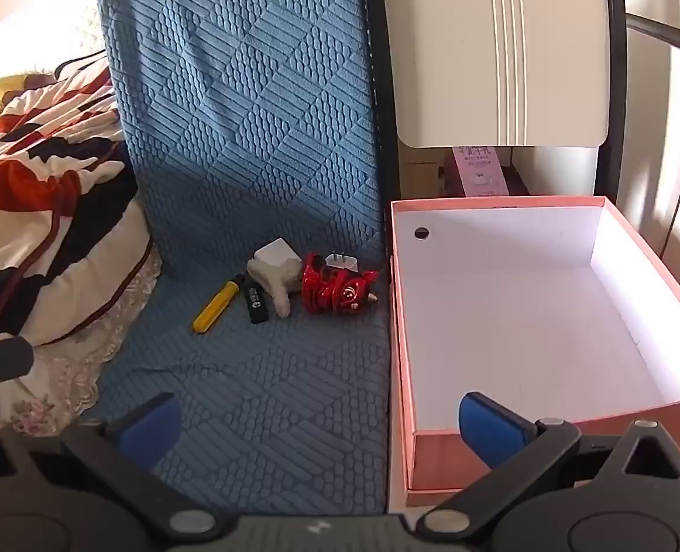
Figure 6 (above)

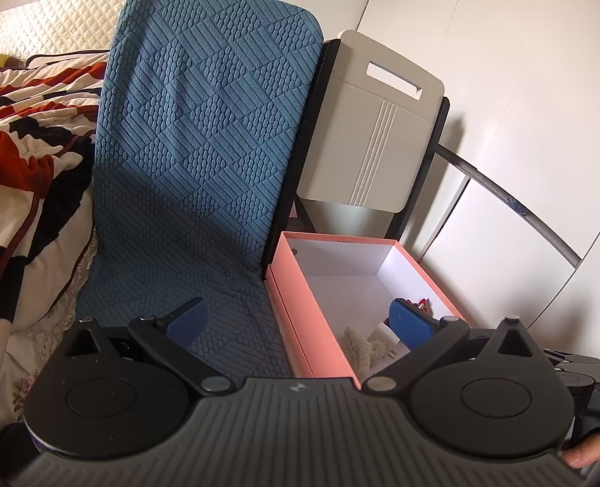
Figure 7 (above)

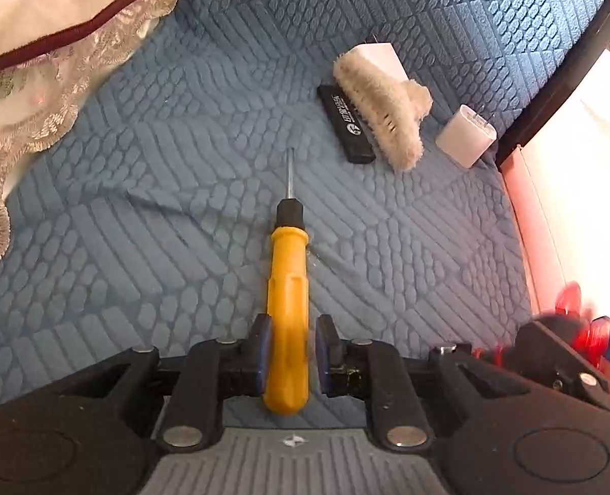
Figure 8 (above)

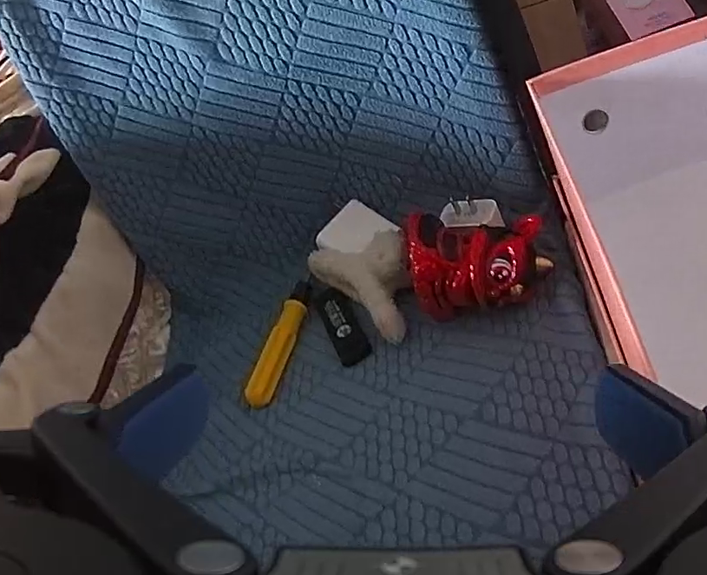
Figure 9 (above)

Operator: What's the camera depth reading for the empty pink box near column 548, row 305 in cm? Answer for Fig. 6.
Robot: 51.9 cm
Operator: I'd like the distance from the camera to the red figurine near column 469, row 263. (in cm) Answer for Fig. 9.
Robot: 40.9 cm
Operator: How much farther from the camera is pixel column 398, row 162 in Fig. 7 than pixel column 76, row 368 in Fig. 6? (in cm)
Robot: 12.9 cm
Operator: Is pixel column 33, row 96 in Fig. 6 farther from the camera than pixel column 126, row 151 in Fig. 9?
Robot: Yes
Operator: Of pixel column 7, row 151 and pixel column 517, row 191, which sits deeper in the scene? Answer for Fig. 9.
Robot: Pixel column 7, row 151
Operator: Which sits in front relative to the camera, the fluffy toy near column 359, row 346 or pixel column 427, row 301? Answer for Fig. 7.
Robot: The fluffy toy near column 359, row 346
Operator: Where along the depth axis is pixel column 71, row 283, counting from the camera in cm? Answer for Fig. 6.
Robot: 45.6 cm
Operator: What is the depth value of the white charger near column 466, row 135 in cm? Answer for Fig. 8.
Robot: 30.9 cm
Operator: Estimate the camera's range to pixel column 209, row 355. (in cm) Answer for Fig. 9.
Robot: 53.8 cm
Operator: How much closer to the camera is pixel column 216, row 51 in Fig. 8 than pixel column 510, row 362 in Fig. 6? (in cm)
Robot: 18.1 cm
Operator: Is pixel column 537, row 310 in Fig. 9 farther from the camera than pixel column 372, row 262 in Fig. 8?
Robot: Yes
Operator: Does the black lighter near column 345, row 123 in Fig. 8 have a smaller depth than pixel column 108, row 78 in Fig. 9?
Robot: Yes
